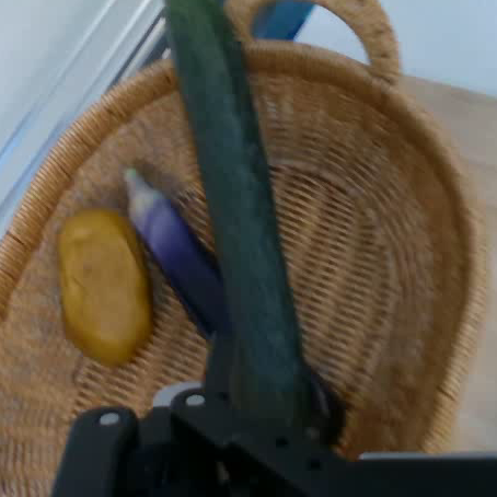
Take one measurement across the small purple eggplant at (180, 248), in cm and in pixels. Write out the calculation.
Real span ≈ 2.9 cm
Endpoints: (157, 263), (197, 238)
Span in pixels = √((197 - 157)² + (263 - 238)²) = 47 px
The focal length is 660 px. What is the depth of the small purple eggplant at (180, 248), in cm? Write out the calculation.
Depth = focal length · real span / span in pixels = 660 · 2.9 / 47 = 40.7 cm
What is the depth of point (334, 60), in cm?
37.4
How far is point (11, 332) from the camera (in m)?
0.403
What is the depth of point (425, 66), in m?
0.463
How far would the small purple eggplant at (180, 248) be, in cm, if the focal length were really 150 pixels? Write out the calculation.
Depth = focal length · real span / span in pixels = 150 · 2.9 / 47 = 9.3 cm
